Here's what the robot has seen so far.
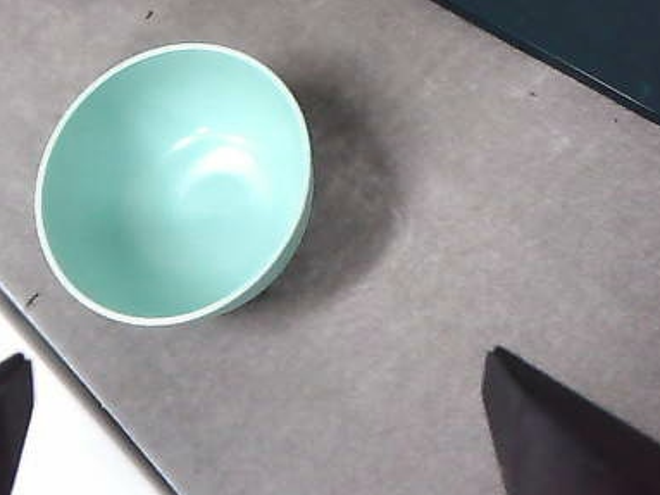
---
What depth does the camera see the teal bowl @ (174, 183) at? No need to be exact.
About 361 millimetres

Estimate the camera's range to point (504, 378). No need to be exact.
About 117 millimetres

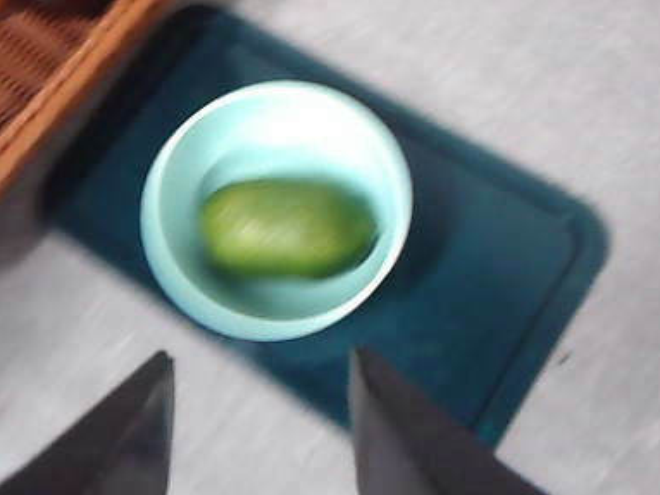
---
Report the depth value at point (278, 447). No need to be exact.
About 384 millimetres

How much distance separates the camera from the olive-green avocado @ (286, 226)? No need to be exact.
About 352 millimetres

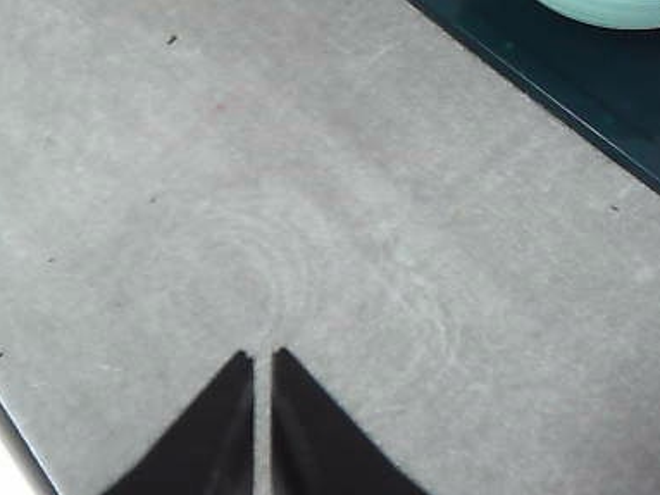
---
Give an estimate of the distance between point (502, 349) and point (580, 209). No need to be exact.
About 60 millimetres

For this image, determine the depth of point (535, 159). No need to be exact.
About 305 millimetres

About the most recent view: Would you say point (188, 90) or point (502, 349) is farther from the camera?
Point (188, 90)

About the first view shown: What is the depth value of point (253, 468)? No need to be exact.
About 325 millimetres

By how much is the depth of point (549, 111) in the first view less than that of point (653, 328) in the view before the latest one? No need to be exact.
54 millimetres

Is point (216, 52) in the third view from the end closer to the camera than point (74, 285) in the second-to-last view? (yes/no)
Yes

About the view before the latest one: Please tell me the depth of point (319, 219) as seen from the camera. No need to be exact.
About 353 millimetres

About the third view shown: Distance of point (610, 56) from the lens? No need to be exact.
About 309 millimetres

